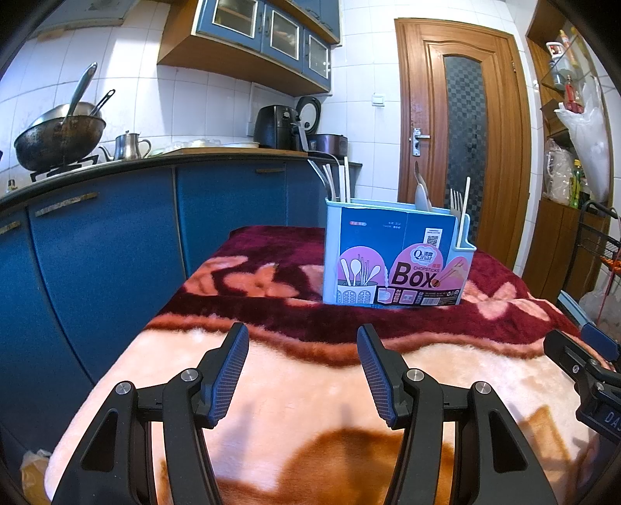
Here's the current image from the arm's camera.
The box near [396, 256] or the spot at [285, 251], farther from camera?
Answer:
The spot at [285, 251]
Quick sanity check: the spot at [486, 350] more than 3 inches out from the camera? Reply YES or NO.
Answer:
YES
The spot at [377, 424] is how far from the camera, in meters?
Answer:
About 0.127 meters
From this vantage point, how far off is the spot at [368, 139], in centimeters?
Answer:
About 136.6 centimeters
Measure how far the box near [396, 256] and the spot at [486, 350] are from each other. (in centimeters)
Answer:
About 13.8 centimeters
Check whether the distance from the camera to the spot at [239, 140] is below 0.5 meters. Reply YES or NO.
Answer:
NO
